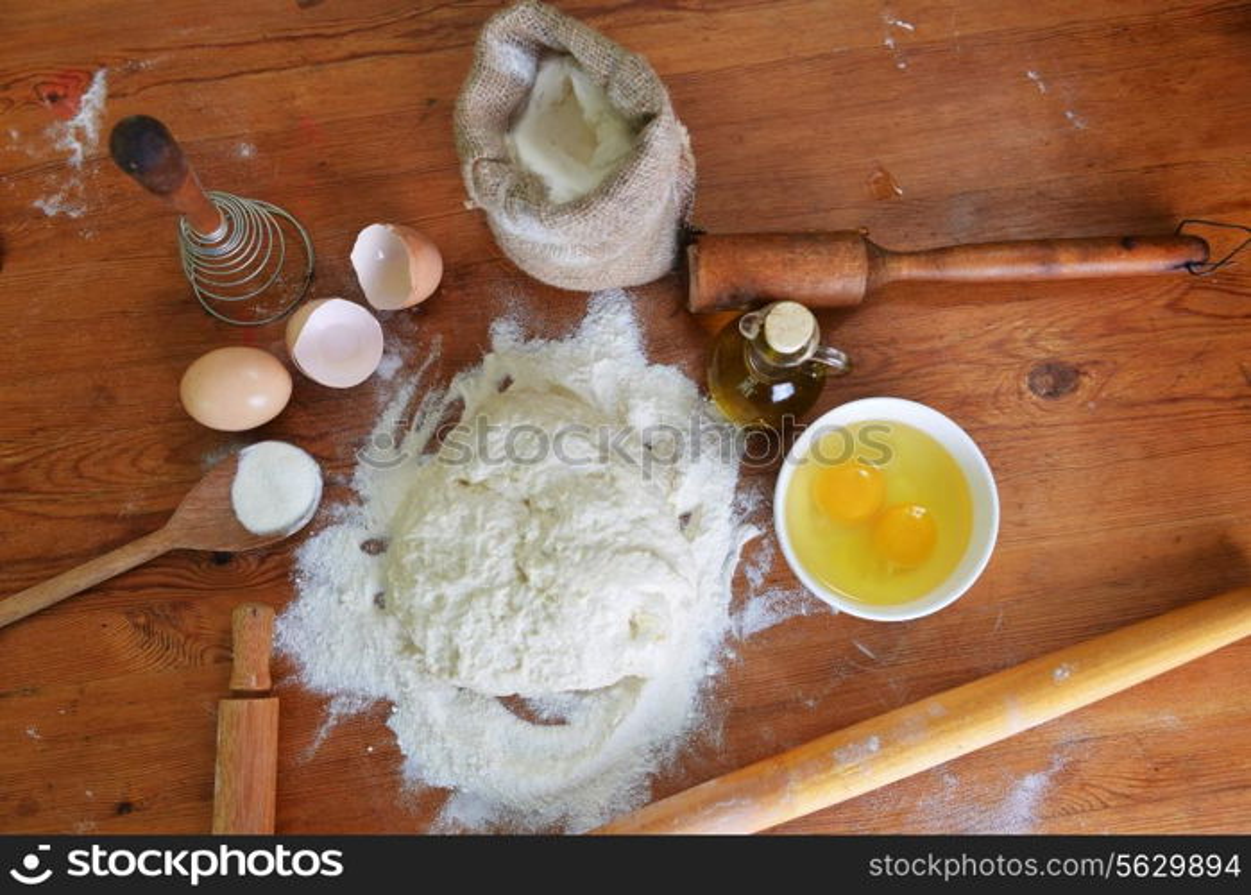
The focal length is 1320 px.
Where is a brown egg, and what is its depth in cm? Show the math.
Location: (235, 389)
Edge pixels: (179, 394), (290, 382)
Apparent span = sqrt((290 - 179)^2 + (394 - 382)^2) = 112 px
Physical span ≈ 5.7 cm
Depth = focal length * physical span / apparent span = 1320 * 5.7 / 112 = 67.2 cm
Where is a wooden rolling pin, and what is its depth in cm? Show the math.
Location: (877, 267)
Edge pixels: (688, 274), (1207, 253)
Apparent span = sqrt((1207 - 688)^2 + (274 - 253)^2) = 519 px
Physical span ≈ 26.5 cm
Depth = focal length * physical span / apparent span = 1320 * 26.5 / 519 = 67.4 cm
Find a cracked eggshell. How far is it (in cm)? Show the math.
Location: (335, 342)
Edge pixels: (287, 323), (382, 358)
Apparent span = sqrt((382 - 287)^2 + (358 - 323)^2) = 101 px
Physical span ≈ 5.3 cm
Depth = focal length * physical span / apparent span = 1320 * 5.3 / 101 = 69.3 cm
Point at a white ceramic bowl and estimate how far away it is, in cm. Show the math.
Location: (965, 464)
Edge pixels: (845, 405), (958, 598)
Apparent span = sqrt((958 - 845)^2 + (598 - 405)^2) = 224 px
Physical span ≈ 11.2 cm
Depth = focal length * physical span / apparent span = 1320 * 11.2 / 224 = 66.0 cm
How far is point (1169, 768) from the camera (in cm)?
68.0
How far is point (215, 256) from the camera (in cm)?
69.5
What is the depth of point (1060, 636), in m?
0.686
